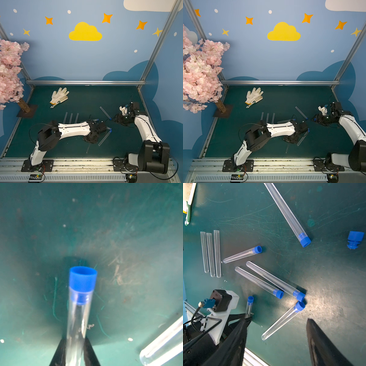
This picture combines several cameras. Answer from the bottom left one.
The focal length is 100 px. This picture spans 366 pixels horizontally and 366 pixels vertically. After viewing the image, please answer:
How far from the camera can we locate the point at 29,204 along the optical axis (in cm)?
5.1

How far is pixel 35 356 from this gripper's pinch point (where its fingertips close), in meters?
0.052

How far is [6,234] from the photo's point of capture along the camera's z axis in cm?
5.4

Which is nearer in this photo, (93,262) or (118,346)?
(93,262)

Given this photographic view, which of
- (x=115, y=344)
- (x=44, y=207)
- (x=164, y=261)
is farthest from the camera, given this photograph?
(x=115, y=344)

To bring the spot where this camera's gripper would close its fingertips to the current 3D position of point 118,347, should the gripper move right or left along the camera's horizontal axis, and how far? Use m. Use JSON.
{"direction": "right", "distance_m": 0.041}

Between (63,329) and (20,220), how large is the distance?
0.083 metres

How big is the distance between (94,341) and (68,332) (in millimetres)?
28

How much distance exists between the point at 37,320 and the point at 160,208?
0.109m

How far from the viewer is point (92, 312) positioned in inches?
3.28

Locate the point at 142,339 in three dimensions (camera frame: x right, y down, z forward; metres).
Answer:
(0.046, 0.056, 0.101)

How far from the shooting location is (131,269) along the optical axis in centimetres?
7.3

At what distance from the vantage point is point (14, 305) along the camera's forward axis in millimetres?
72

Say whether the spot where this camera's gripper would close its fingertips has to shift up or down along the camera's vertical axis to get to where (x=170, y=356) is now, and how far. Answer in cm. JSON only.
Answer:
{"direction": "down", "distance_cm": 2.3}

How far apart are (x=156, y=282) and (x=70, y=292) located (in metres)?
0.060

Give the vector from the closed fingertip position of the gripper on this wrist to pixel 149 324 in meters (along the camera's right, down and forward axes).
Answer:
(0.064, -0.014, 0.003)

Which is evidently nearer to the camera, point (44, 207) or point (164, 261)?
point (44, 207)

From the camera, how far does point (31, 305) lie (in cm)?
7.4

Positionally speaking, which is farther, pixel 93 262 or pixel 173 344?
pixel 173 344

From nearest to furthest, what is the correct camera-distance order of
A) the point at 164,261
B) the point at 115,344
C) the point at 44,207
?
the point at 44,207 < the point at 164,261 < the point at 115,344

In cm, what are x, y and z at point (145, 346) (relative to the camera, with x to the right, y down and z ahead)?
(5.1, 6.4, 10.5)

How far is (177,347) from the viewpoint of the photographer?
0.355 ft

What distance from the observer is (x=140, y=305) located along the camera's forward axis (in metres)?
0.086

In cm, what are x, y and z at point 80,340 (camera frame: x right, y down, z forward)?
(-1.0, 5.4, 8.6)

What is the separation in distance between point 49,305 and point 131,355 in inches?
3.80

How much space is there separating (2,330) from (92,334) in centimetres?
8.4

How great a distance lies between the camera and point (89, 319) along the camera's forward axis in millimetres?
86
